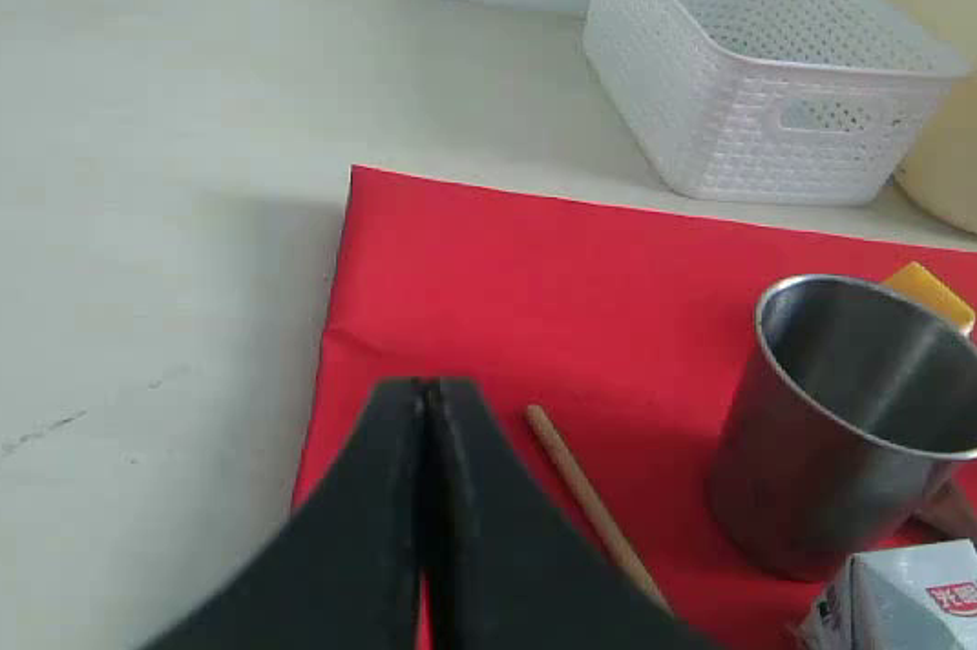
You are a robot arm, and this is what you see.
If the camera pans left, will the cup drift toward the middle of the frame? Answer in JSON.
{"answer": "no"}

If something struck the white basket @ 767,81 on its right as seen in the photo, would the white basket @ 767,81 move toward the edge or the middle of the frame? Answer in JSON.
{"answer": "the middle"}

